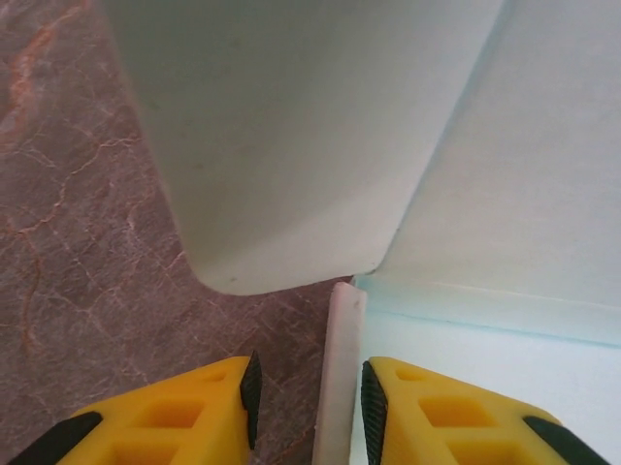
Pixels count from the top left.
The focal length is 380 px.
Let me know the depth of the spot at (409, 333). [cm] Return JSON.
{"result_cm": 12.2}

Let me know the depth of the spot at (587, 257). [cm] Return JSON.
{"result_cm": 12.7}

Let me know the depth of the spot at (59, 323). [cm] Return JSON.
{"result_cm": 11.9}

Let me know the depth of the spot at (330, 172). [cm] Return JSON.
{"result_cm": 12.7}

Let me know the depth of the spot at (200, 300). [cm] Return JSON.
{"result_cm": 12.2}

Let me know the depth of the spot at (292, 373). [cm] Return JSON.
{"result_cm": 12.0}

